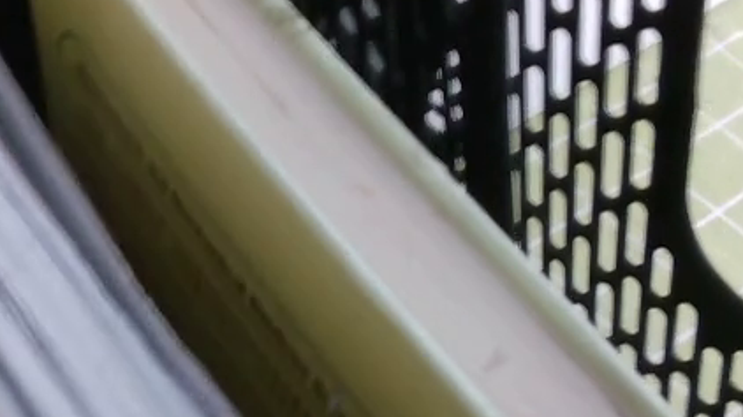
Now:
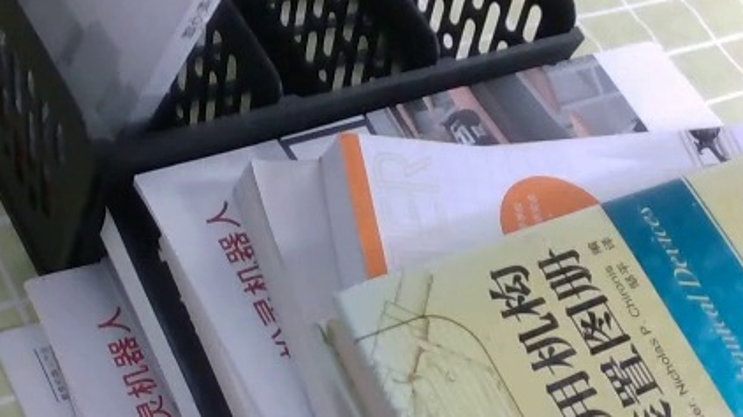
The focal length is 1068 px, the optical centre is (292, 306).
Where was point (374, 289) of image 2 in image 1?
out of view
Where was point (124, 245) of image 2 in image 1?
out of view
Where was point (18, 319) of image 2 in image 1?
out of view
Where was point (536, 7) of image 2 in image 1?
out of view
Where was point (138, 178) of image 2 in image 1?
out of view
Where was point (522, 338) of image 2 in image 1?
out of view
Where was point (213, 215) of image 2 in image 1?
out of view
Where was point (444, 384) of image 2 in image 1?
out of view
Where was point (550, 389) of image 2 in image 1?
out of view
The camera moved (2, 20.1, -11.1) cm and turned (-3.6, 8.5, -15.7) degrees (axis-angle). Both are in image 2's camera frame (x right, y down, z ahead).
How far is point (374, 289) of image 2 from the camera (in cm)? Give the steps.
Match in image 1: out of view, so can't triangulate
Depth by eye ≈ 32.5 cm
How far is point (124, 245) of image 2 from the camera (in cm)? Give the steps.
Match in image 1: out of view, so can't triangulate
Depth by eye ≈ 40.1 cm
